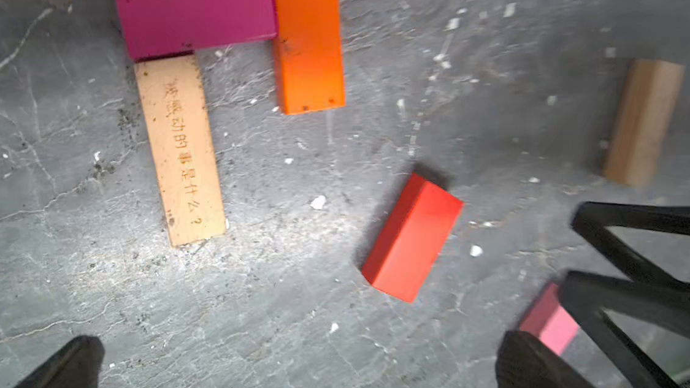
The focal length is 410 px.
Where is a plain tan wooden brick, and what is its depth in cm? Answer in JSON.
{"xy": [656, 76], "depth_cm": 25.5}
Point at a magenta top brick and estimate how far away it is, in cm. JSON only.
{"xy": [202, 7], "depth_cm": 16.2}
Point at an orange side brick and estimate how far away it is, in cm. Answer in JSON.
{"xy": [309, 56], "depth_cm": 18.0}
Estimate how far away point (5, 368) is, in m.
0.18
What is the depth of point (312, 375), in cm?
23.4
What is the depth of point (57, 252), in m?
0.18
